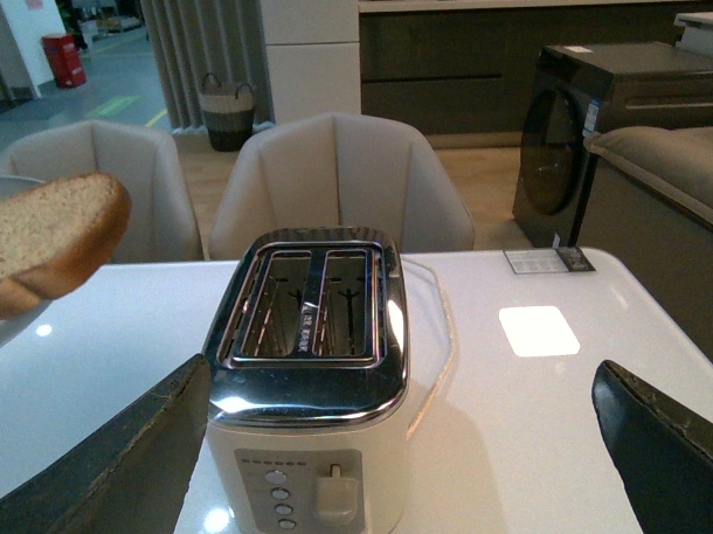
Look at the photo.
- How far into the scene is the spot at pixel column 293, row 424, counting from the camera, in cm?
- 28.4 centimeters
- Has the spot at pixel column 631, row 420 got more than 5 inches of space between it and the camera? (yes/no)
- no
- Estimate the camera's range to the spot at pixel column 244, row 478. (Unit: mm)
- 311 millimeters
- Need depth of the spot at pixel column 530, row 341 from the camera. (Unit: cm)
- 60.6 centimeters
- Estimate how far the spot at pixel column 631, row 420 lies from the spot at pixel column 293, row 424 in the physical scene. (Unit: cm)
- 22.8 centimeters
